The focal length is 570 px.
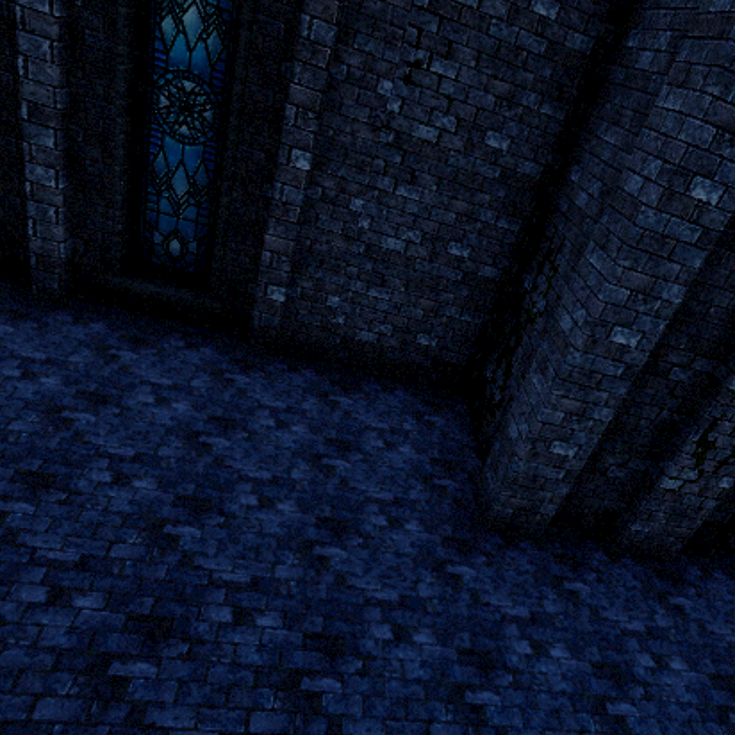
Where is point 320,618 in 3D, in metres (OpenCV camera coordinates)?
(-0.43, 2.41, 5.36)

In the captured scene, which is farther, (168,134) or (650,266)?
(168,134)

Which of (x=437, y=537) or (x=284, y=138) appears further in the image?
(x=284, y=138)

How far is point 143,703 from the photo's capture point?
173 inches

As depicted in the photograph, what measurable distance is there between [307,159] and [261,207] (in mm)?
1045

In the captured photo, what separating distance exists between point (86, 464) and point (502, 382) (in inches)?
211

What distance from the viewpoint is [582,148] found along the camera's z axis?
7362 mm

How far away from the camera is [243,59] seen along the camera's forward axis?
7543 mm

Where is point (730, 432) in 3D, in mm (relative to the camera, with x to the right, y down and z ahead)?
(4264, 765, 6183)

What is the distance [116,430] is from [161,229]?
3.38 metres

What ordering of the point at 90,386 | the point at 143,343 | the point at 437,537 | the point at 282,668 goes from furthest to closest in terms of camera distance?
the point at 143,343 > the point at 90,386 > the point at 437,537 > the point at 282,668

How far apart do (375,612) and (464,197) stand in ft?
18.6

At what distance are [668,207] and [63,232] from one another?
301 inches

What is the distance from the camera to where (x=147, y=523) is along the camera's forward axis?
232 inches

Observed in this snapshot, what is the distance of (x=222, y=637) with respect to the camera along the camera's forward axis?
4.99 m

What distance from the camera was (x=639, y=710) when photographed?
17.0 ft

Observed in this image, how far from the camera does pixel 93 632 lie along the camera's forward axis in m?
4.81

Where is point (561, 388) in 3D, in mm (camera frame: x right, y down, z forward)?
(2085, 231, 5887)

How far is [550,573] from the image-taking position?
6539 mm

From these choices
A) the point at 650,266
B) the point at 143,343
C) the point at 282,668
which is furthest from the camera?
the point at 143,343

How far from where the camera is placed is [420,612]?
5.64 metres

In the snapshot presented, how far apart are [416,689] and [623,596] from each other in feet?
10.2

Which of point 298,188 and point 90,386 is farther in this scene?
point 298,188
